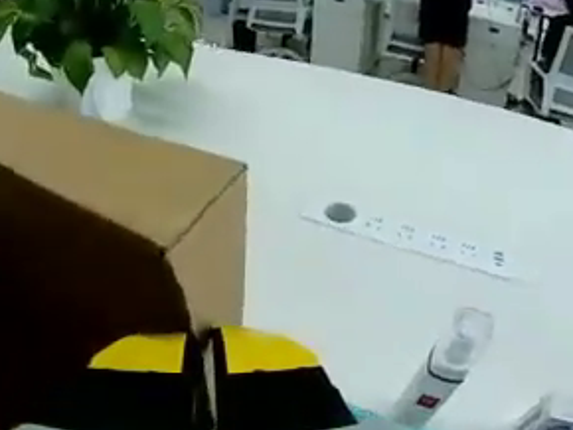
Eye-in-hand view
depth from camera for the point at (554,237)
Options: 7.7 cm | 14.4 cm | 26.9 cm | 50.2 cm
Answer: 50.2 cm
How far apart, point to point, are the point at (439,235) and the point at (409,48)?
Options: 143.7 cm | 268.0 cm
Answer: 268.0 cm
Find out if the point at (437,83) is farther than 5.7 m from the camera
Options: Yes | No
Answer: No
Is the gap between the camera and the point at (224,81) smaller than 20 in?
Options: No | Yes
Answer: No
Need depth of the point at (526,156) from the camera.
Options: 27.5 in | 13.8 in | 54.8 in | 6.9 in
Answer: 27.5 in
